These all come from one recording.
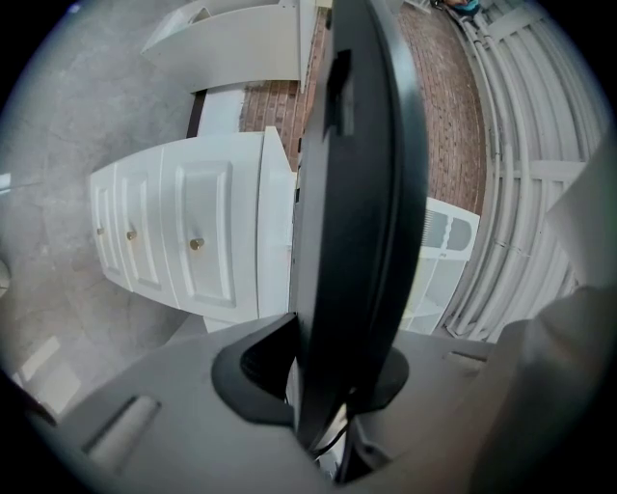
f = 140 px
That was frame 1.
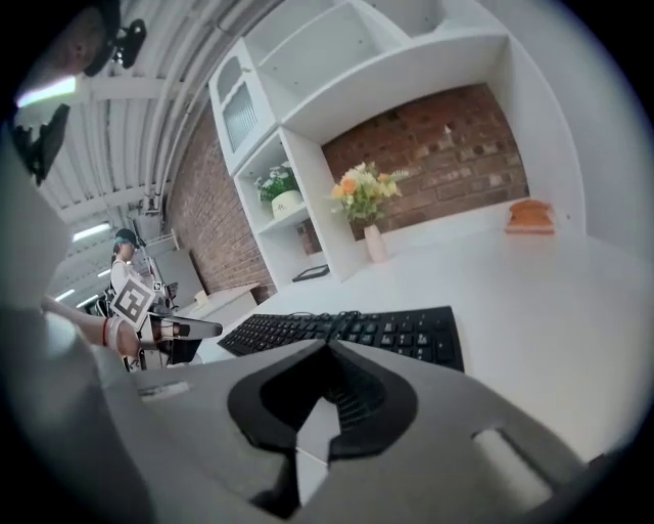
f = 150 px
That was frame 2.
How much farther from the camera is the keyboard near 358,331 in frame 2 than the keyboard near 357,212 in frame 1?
0.139m

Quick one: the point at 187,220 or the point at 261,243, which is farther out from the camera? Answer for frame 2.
the point at 187,220

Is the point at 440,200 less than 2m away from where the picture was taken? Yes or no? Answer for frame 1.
yes

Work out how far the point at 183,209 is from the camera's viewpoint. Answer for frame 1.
0.224m

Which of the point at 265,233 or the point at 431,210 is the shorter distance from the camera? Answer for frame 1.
the point at 265,233

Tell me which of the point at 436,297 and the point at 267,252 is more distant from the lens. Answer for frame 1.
the point at 436,297

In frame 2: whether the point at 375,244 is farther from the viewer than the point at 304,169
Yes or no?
yes

